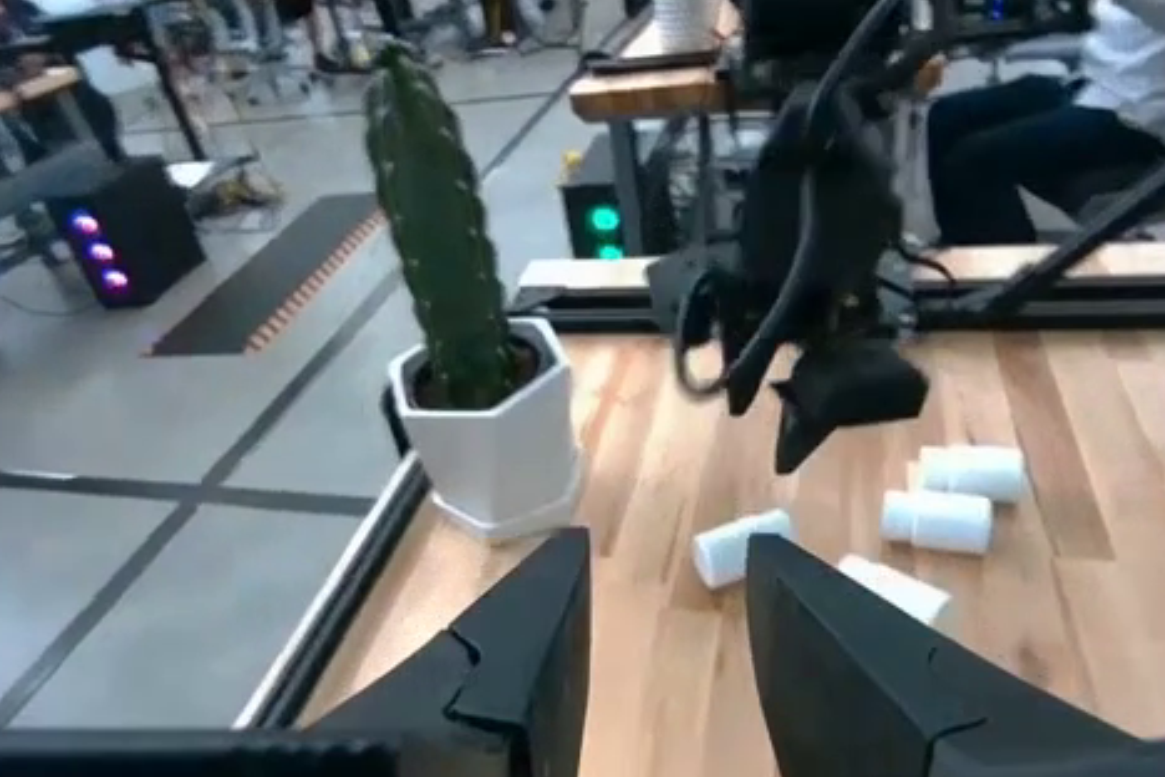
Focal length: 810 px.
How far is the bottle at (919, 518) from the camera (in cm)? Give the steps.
Real size ≈ 7.2 cm
Edge pixels: (882, 514), (990, 527)
Apparent size = √((990 - 882)² + (527 - 514)²) = 109 px
Depth = focal length · real size / apparent size = 810 · 7.2 / 109 = 53.5 cm
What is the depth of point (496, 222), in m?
3.497
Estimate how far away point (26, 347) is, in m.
3.229
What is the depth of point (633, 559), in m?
0.625
